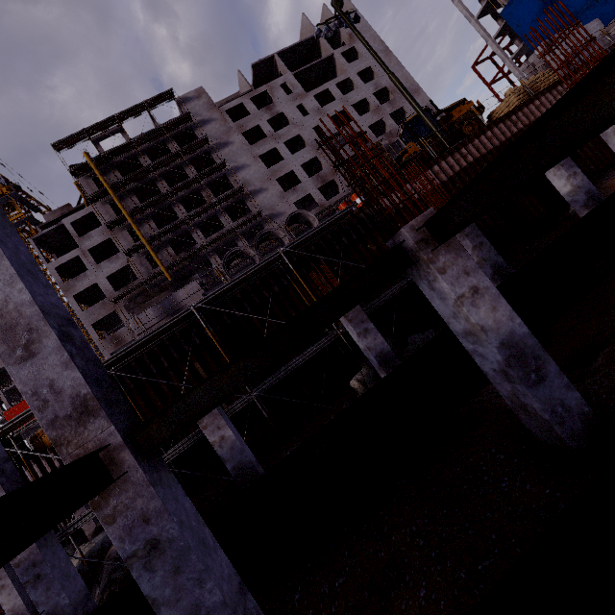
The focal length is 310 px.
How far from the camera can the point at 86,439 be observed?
134 inches

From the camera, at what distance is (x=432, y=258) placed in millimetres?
4348

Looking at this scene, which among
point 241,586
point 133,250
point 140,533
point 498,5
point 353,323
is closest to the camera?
point 140,533

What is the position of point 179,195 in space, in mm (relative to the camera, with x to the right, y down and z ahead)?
(-16153, -14096, 38719)

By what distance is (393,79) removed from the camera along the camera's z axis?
1755 cm

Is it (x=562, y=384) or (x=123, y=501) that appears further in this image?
(x=562, y=384)

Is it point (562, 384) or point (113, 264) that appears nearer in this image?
point (562, 384)

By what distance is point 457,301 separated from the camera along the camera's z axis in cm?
429

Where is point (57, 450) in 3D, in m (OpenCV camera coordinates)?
(-2.74, 1.56, 3.36)

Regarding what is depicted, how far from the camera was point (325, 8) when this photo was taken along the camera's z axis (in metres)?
47.5

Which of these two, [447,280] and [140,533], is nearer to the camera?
[140,533]

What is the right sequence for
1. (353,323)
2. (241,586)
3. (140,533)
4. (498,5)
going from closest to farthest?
1. (140,533)
2. (241,586)
3. (353,323)
4. (498,5)

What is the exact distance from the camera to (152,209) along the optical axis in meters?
36.1

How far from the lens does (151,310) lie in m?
16.0

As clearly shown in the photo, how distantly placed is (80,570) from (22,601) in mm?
1711

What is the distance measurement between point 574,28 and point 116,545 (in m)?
10.6

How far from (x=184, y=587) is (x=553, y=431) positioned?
494cm

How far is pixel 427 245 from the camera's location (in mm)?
4375

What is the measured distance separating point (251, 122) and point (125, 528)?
157 feet

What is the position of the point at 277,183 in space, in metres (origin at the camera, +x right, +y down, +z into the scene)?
(-4.01, -16.47, 40.69)

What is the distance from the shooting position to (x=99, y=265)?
1416 inches

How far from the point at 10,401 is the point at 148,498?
7251 cm

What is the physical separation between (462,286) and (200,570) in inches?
184
